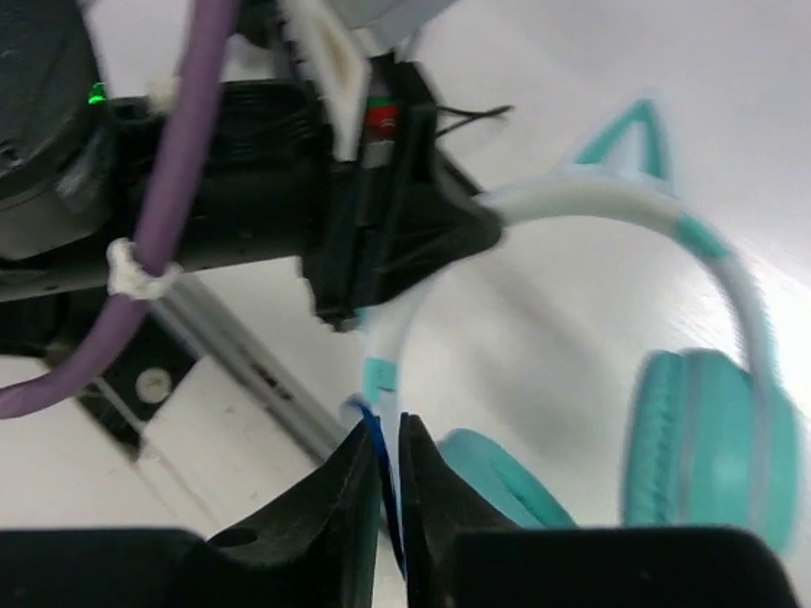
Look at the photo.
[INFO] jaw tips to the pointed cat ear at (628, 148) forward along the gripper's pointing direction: 5.3 inches
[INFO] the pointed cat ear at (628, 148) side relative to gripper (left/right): right
